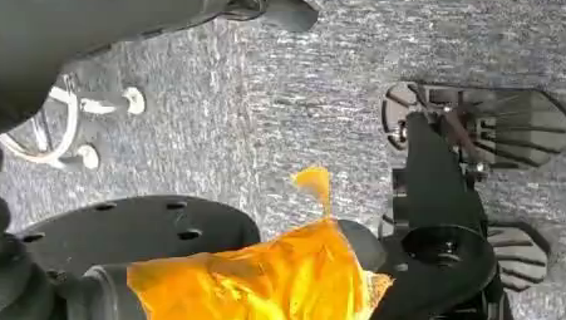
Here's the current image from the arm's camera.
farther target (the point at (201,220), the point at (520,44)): point at (520,44)
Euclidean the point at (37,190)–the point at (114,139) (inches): 13.1
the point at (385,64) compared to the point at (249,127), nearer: point at (385,64)
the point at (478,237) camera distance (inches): 12.1
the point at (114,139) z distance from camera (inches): 43.6
